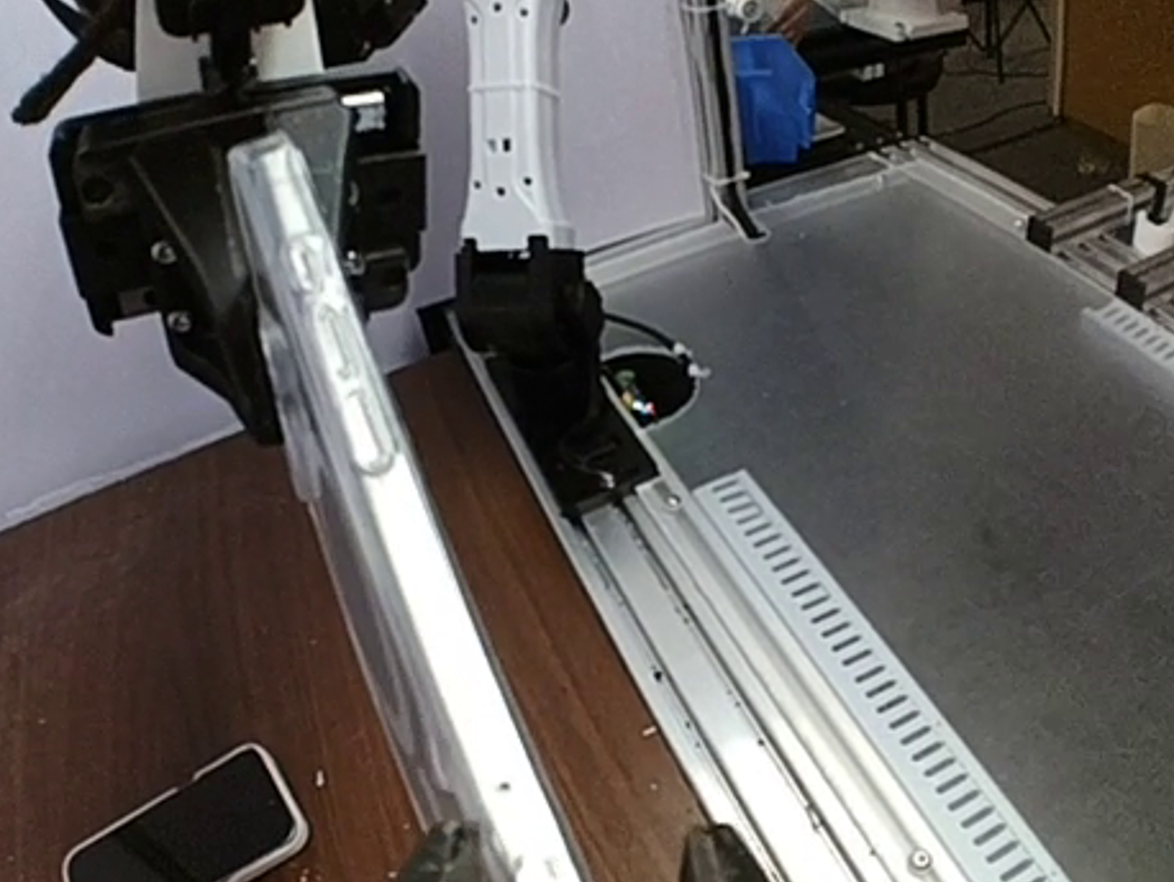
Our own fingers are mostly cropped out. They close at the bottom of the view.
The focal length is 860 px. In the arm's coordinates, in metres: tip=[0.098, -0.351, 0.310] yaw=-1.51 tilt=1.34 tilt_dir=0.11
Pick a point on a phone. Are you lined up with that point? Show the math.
Phone: pixel (208, 837)
Where the gripper would land if lowered straight down: (586, 863)
Gap right in the picture ≈ -0.270 m
Gap up in the picture ≈ 0.136 m
Picture right, in the arm's axes = (cos(yaw), sin(yaw)) = (cos(-1.51), sin(-1.51)) = (0.061, -0.998)
Picture up, in the arm's axes = (-sin(yaw), cos(yaw)) = (0.998, 0.061)
Move = gap right * picture right + gap up * picture up = -0.270 * (0.061, -0.998) + 0.136 * (0.998, 0.061) = (0.119, 0.278) m
Target = tip + move = (0.098, -0.351) + (0.119, 0.278) = (0.217, -0.073) m
Length of the move = sqrt(0.119^2 + 0.278^2) = 0.302 m
Lined up (within 0.02 m)? 0.302 >= 0.02, so no
